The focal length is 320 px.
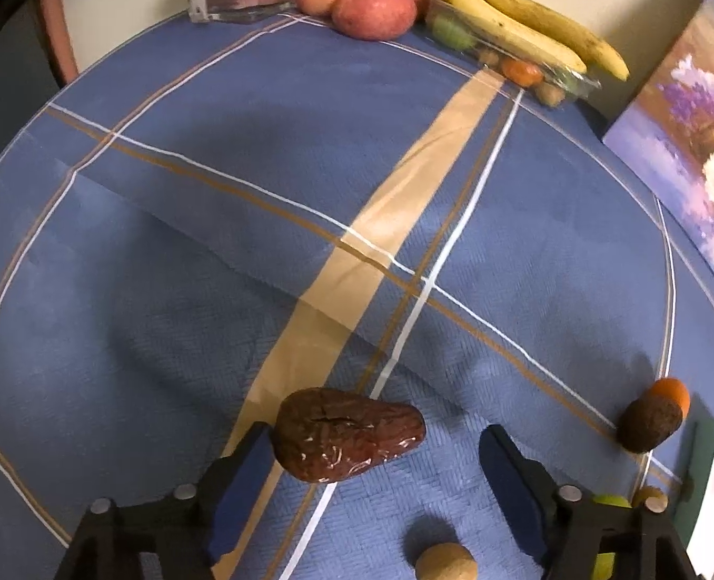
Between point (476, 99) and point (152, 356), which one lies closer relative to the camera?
point (152, 356)

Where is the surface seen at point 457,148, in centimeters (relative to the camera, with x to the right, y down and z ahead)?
(6.2, -9.2, 18.5)

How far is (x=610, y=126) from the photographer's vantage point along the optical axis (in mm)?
234

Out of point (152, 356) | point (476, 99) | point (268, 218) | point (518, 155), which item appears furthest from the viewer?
point (476, 99)

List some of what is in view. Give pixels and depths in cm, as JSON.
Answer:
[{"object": "wrinkled brown date", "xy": [345, 434], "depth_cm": 9.4}, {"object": "small tan round fruit", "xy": [445, 570], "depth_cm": 8.3}]

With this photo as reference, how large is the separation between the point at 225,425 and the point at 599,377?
194 millimetres

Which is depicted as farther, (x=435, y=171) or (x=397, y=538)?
(x=435, y=171)

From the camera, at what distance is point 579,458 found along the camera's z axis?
0.123 metres

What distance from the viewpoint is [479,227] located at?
162mm

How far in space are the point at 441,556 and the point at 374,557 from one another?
0.028m

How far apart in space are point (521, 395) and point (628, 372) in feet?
0.319

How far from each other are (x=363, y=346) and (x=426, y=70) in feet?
0.784

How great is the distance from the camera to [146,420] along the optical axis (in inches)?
4.16

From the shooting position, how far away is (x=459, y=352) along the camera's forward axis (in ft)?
0.443

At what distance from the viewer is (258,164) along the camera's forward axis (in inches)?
6.24

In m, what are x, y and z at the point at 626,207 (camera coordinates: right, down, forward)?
(0.235, -0.085, 0.207)

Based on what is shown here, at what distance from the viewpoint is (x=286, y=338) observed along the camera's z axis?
12.6 cm

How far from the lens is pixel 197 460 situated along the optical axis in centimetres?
10.3
